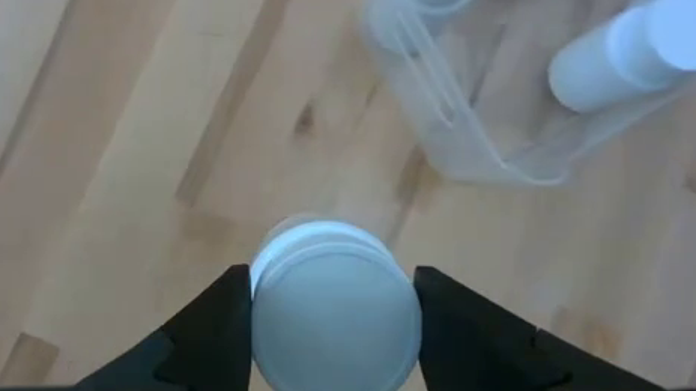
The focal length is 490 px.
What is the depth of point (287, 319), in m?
0.098
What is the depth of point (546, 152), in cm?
27.7
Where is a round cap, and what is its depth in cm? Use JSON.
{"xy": [686, 24], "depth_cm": 20.7}
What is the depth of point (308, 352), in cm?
9.9
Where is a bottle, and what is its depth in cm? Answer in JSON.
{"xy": [660, 42], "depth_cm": 20.6}
